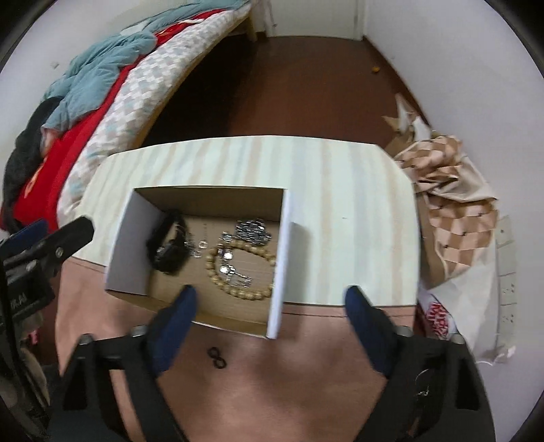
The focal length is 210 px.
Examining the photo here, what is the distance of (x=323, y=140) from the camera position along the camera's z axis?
267 millimetres

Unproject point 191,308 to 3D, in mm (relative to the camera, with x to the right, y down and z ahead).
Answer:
(-38, 38, 92)

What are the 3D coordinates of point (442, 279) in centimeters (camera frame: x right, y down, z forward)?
(44.7, 12.7, 40.1)

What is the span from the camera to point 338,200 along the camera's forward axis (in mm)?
235

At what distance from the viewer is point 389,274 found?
0.199m

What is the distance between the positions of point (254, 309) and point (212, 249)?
8.1cm

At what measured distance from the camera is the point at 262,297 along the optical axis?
0.679ft

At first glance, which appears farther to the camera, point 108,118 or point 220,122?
point 220,122

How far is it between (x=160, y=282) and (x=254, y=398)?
17.6 cm

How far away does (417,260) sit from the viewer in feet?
0.656

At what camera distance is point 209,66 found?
1.220 m

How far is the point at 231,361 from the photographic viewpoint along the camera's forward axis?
190 mm

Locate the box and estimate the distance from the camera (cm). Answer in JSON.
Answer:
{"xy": [131, 245], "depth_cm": 20.0}

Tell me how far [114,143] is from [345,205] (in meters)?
0.516

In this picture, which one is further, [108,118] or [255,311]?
[108,118]

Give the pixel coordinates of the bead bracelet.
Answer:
(237, 272)

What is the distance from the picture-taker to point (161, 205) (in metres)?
0.229

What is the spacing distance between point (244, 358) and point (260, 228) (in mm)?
143

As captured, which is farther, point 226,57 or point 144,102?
point 226,57
